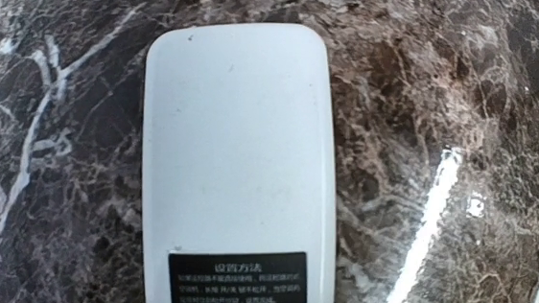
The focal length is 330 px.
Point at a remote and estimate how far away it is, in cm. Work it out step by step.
Pixel: (238, 161)
Endpoints: (143, 202), (335, 202)
Apparent span = 335 - 143 = 192 px
Real span ≈ 5.2 cm
Depth = focal length * real span / apparent span = 330 * 5.2 / 192 = 8.9 cm
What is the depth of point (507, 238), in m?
0.09
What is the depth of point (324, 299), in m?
0.08
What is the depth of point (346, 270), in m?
0.10
